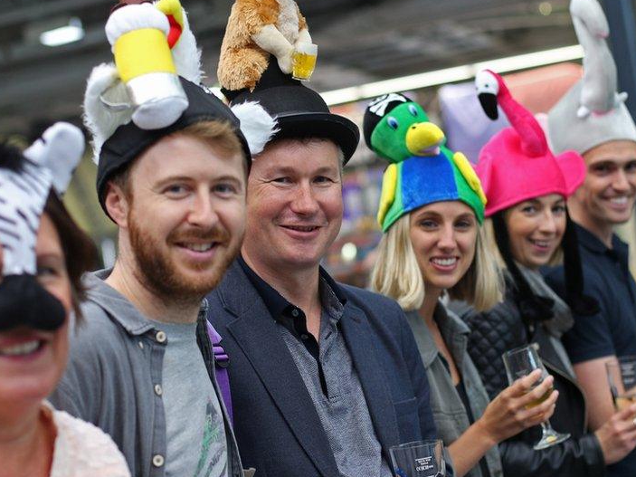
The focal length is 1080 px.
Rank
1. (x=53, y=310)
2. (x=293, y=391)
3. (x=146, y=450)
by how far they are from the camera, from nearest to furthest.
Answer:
(x=53, y=310)
(x=146, y=450)
(x=293, y=391)

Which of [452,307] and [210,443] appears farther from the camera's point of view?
[452,307]

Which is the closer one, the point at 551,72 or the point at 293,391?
the point at 293,391

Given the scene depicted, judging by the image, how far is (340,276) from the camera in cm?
1035

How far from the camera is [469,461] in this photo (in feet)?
9.33

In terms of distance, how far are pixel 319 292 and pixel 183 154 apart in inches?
33.1

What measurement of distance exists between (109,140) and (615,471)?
2.30 metres

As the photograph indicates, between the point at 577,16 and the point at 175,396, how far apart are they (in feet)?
8.56

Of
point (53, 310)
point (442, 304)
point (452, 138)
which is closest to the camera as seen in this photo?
point (53, 310)

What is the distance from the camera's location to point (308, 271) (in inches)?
103

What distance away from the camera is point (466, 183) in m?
3.14

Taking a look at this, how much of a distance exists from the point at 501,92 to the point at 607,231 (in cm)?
71

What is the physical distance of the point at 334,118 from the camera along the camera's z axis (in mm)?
2587

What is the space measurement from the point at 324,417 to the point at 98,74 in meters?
0.93

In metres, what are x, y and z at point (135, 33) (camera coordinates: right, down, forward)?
(-0.32, -0.36, 1.92)

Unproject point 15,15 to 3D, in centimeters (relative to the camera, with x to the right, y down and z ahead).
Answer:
(-343, -253, 1222)

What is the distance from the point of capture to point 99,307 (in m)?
1.93

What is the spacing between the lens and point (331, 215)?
8.52 feet

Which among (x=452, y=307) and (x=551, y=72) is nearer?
(x=452, y=307)

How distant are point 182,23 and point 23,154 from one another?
731 mm

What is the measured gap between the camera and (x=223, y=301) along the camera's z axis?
2.50 metres

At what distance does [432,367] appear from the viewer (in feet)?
9.95

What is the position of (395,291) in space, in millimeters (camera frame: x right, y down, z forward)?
(220, 151, 3081)
